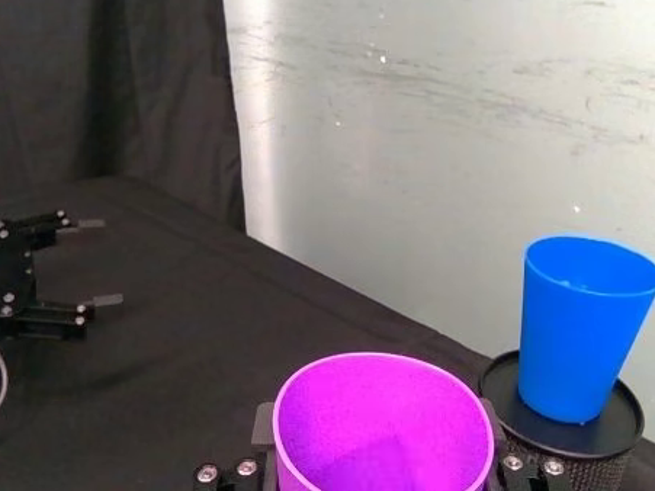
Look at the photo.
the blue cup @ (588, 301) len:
0.096 meters
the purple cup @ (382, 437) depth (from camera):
0.163 meters
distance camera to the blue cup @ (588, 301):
0.253 meters
